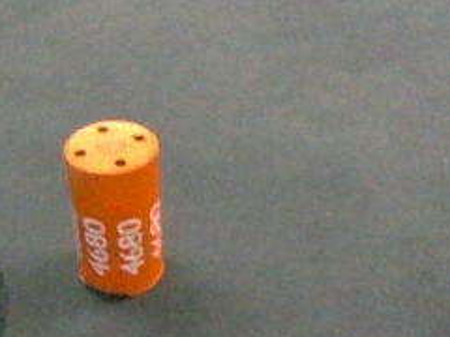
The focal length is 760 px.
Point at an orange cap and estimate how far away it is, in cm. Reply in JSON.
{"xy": [113, 156], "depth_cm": 35.4}
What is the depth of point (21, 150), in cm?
50.6
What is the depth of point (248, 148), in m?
0.516
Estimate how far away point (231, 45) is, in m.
0.671
